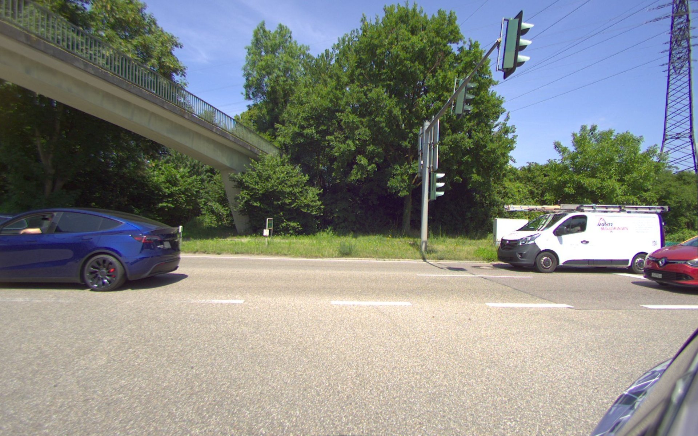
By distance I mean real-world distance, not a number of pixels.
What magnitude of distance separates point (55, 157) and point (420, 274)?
19.0 m

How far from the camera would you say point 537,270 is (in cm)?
1145

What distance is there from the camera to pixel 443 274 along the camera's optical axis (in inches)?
390

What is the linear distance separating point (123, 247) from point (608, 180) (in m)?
27.9

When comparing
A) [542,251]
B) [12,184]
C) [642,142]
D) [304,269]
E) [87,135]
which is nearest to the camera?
[304,269]

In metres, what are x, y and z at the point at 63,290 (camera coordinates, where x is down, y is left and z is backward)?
(1.42, 5.38, -6.92)

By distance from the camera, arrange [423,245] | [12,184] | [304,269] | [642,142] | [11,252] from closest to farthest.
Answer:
1. [11,252]
2. [304,269]
3. [423,245]
4. [12,184]
5. [642,142]

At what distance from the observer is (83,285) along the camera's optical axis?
24.7 feet

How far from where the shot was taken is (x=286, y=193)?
71.1 ft

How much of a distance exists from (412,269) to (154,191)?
28.0 metres

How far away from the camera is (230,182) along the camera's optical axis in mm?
22677

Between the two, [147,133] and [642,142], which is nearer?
[147,133]

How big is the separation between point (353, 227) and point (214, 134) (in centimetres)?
1080

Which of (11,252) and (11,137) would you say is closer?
(11,252)

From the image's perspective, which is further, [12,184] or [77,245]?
[12,184]

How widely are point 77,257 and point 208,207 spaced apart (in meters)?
23.1

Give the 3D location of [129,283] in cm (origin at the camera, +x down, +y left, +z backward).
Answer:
(131, 422, -709)

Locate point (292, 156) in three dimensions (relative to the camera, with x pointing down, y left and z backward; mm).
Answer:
(-3547, 3334, -23202)

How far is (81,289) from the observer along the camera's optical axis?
7.07 metres

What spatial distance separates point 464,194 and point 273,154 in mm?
14707

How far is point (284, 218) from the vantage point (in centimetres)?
2188

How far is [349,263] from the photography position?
12140mm

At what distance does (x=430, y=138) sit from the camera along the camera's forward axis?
53.5 feet
